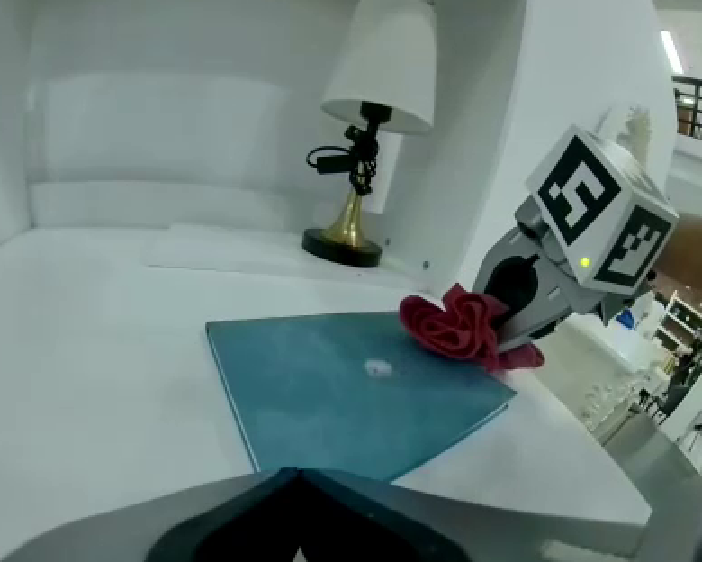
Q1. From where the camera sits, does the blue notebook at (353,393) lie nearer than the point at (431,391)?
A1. yes

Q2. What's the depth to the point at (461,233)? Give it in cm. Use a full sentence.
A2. The distance from the camera to the point at (461,233) is 40.6 centimetres.

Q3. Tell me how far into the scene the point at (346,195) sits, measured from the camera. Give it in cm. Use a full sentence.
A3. The point at (346,195) has a depth from the camera of 54.9 centimetres.

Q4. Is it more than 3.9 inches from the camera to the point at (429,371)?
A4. yes

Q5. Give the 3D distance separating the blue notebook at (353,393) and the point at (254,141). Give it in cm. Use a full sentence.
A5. Between the blue notebook at (353,393) and the point at (254,141), the distance is 46.4 centimetres.

